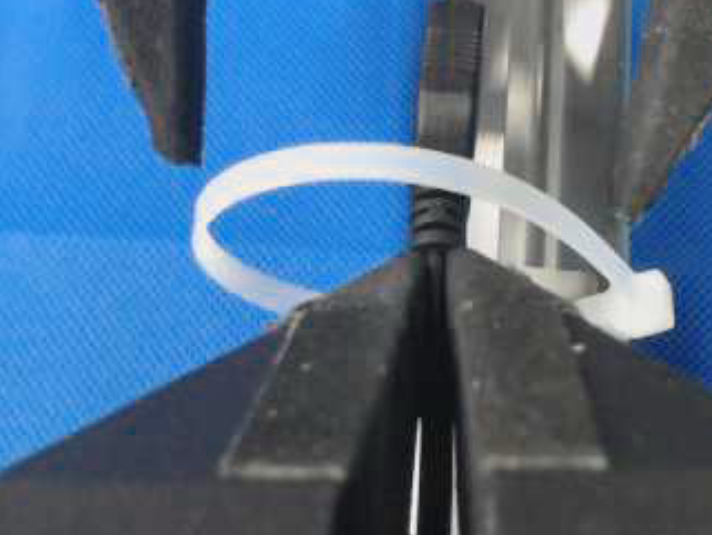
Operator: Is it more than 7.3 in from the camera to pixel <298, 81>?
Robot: yes
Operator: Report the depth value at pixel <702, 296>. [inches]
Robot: ~9.2 in
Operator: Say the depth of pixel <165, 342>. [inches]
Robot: ~9.3 in
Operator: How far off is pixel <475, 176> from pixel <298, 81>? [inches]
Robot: ~3.6 in
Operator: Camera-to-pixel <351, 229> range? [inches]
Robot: ~9.6 in
